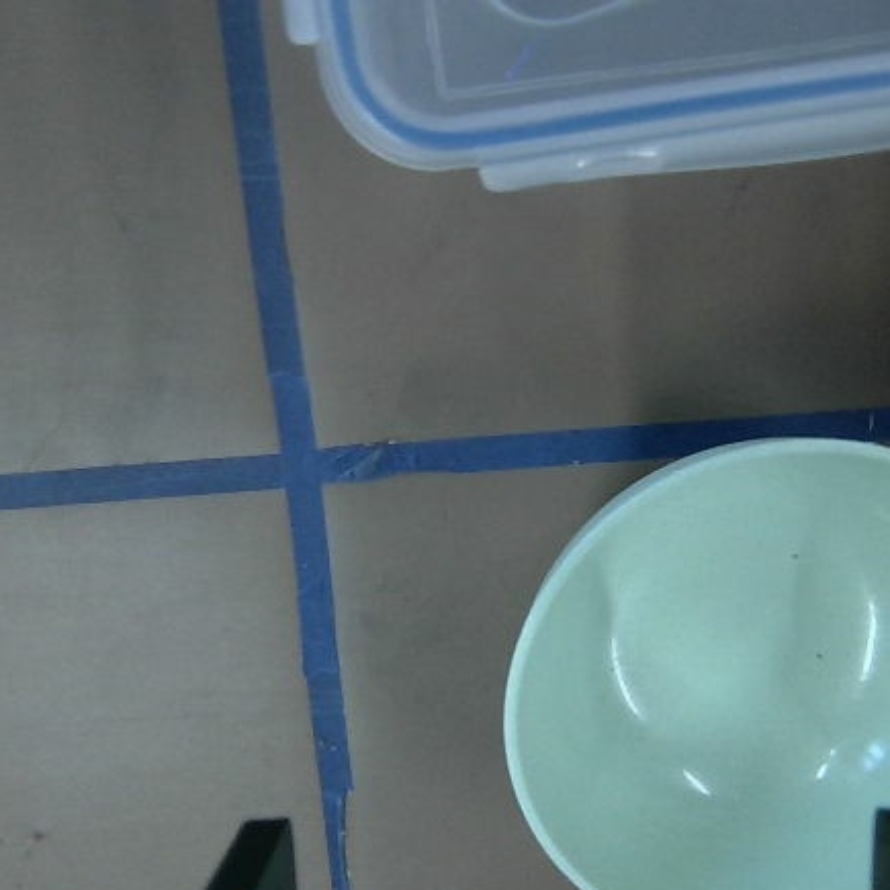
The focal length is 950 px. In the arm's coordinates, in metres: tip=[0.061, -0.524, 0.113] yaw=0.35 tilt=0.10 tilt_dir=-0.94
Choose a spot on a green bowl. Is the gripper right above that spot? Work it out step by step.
Green bowl: pixel (796, 635)
Going straight down, the gripper lands at: (545, 651)
Offset right in the picture ≈ 0.075 m
Offset up in the picture ≈ -0.011 m
Picture right, in the arm's axes = (cos(yaw), sin(yaw)) = (cos(0.35), sin(0.35)) = (0.939, 0.343)
Picture up, in the arm's axes = (-sin(yaw), cos(yaw)) = (-0.343, 0.939)
Move = offset right * picture right + offset up * picture up = 0.075 * (0.939, 0.343) + (-0.011) * (-0.343, 0.939) = (0.074, 0.015) m
New position = tip + move = (0.061, -0.524) + (0.074, 0.015) = (0.135, -0.509) m
Distance to move = sqrt(0.074^2 + 0.015^2) = 0.076 m
Lined up (within 0.02 m)? 0.076 >= 0.02, so no
